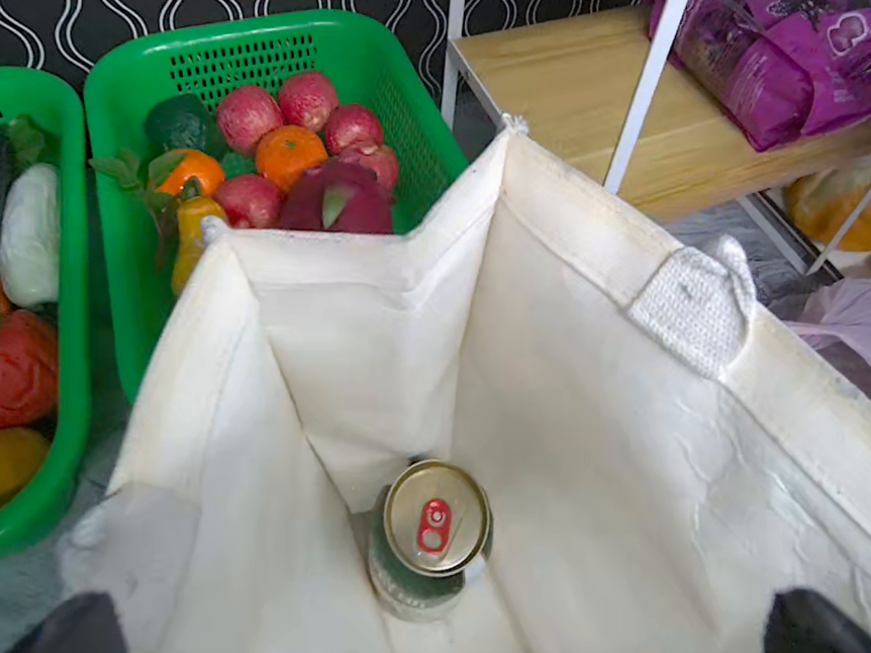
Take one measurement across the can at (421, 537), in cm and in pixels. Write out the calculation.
True size ≈ 5.2 cm
Edge pixels: (376, 510), (467, 565)
Size in the image = √((467 − 376)² + (565 − 510)²) = 106 px
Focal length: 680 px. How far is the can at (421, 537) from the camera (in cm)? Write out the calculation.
Distance from the camera = focal length × true size ÷ size in the image = 680 × 5.2 ÷ 106 = 33.4 cm
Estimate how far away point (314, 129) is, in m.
0.623
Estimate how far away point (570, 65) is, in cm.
51.2
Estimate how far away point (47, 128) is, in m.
0.549
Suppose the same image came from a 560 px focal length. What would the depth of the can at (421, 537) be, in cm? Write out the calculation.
Distance from the camera = focal length × true size ÷ size in the image = 560 × 5.2 ÷ 106 = 27.5 cm
